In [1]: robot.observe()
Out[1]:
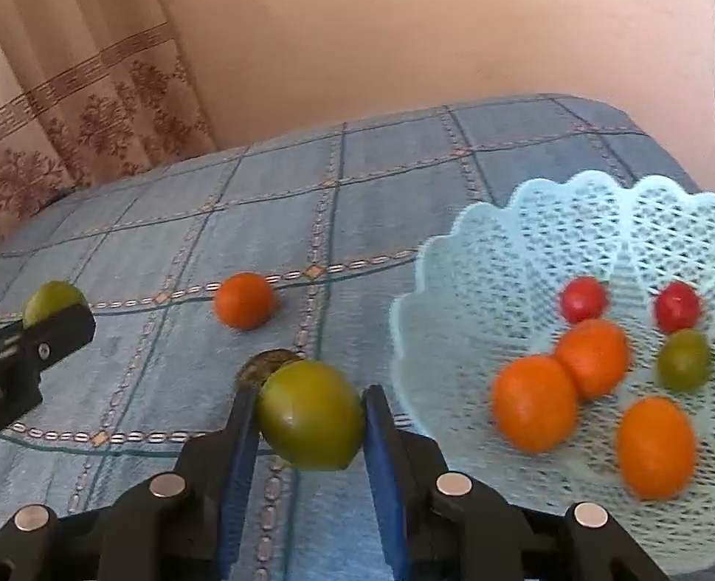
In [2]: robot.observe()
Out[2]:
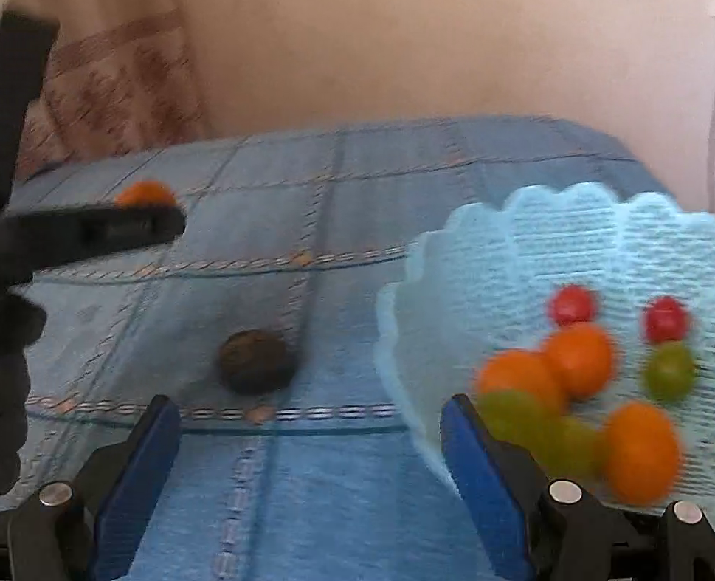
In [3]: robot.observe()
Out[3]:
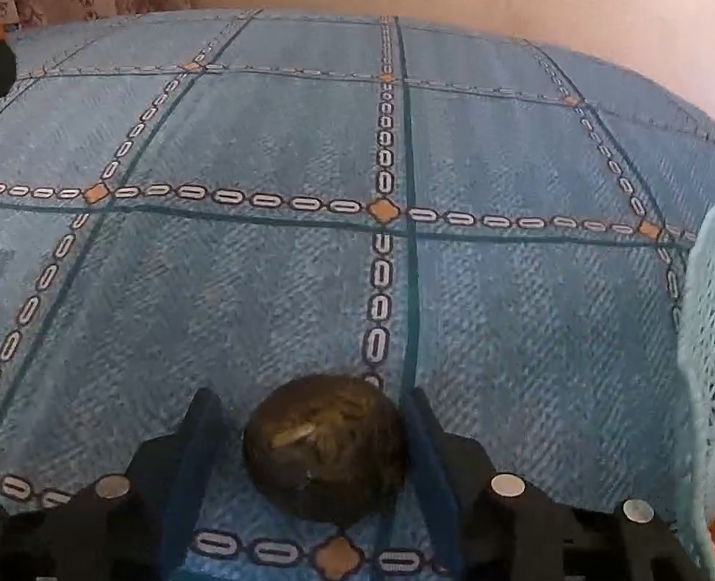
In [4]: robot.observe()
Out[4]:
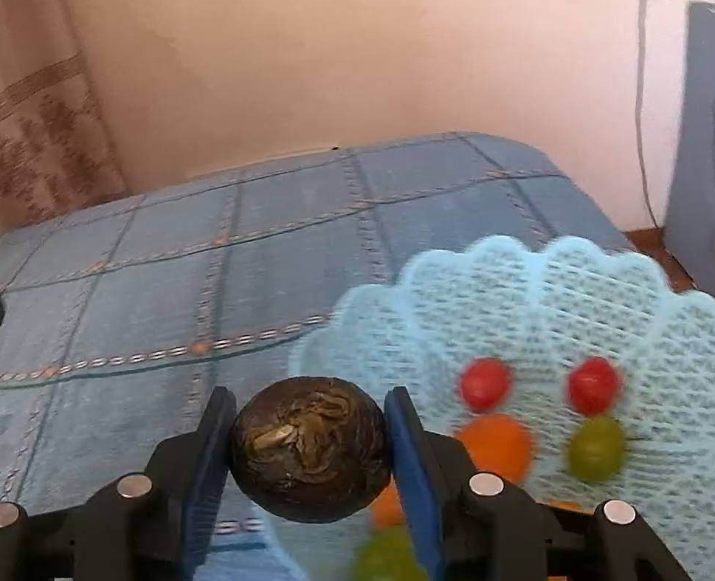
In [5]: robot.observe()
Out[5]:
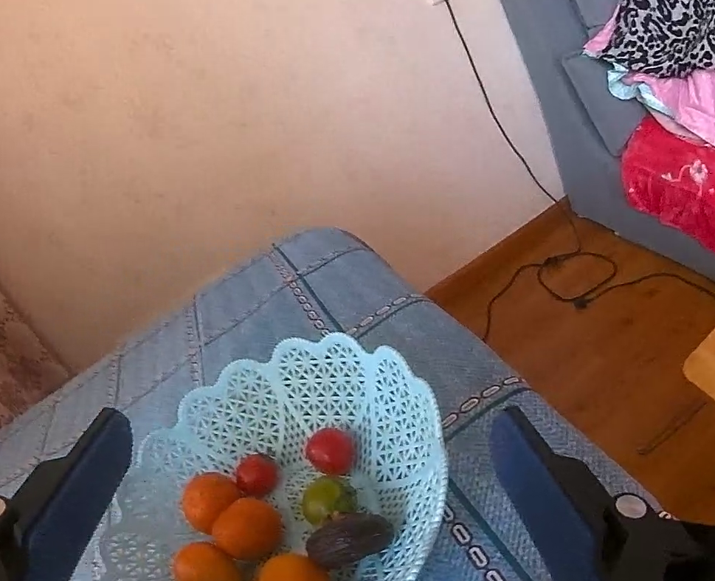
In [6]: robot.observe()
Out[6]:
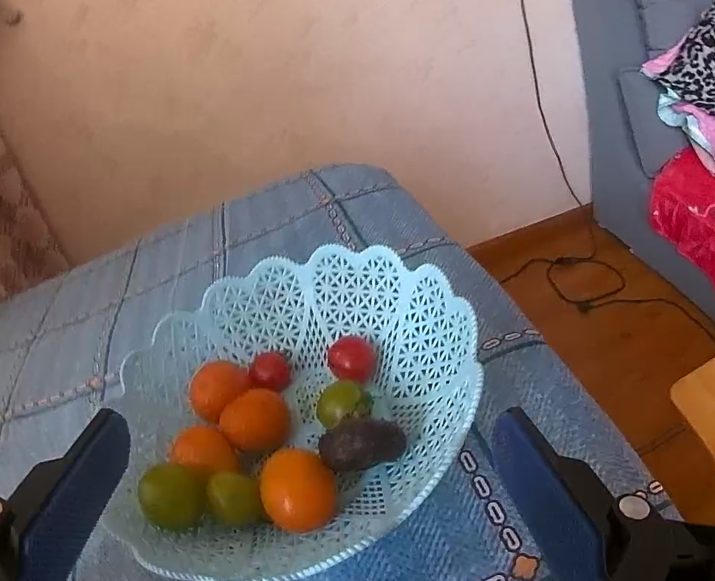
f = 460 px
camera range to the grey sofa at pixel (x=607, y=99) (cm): 117.4
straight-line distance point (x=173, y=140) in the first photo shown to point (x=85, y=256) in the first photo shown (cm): 83.5
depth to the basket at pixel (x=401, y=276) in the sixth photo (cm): 26.8
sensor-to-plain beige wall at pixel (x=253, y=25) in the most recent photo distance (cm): 97.6
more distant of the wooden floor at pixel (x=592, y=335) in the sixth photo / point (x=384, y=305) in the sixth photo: wooden floor at pixel (x=592, y=335) in the sixth photo
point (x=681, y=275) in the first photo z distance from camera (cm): 21.3
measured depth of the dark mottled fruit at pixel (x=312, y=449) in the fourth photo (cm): 9.5
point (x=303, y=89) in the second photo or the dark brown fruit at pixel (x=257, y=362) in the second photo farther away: point (x=303, y=89) in the second photo
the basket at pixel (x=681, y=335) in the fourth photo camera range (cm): 18.1
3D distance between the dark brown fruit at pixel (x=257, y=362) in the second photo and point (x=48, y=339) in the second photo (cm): 18.0
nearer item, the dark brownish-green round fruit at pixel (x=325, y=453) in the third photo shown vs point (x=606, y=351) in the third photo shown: dark brownish-green round fruit at pixel (x=325, y=453) in the third photo shown
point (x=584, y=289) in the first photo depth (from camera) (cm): 22.0
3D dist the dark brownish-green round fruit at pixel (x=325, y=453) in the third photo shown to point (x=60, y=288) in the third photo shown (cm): 11.6
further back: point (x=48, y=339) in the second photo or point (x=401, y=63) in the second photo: point (x=401, y=63) in the second photo
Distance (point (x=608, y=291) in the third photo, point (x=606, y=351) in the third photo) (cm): 2.8
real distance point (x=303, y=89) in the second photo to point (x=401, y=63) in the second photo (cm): 26.3
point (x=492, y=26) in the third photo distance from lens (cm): 87.5
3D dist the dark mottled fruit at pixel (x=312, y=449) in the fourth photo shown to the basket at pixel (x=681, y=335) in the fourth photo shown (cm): 19.1
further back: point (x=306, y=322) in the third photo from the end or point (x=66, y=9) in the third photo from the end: point (x=66, y=9) in the third photo from the end
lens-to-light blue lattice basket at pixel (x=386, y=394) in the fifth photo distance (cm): 24.6
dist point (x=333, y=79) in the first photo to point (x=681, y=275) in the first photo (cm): 104.5
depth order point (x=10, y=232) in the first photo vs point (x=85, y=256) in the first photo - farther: point (x=10, y=232) in the first photo
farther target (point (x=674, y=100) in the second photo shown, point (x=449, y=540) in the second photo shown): point (x=674, y=100) in the second photo shown
